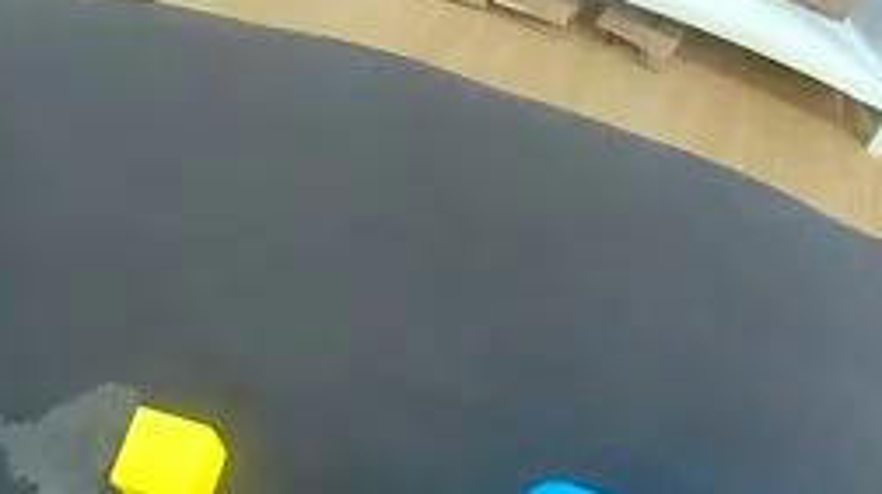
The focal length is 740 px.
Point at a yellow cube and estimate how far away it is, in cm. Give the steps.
Pixel: (169, 467)
Edge pixels: (119, 446), (215, 479)
Apparent size = √((215 - 119)² + (479 - 446)²) = 102 px
True size ≈ 3.7 cm
Distance from the camera = focal length · true size / apparent size = 740 · 3.7 / 102 = 26.8 cm
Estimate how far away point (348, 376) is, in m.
0.295
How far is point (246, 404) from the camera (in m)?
0.292
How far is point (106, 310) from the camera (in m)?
0.316
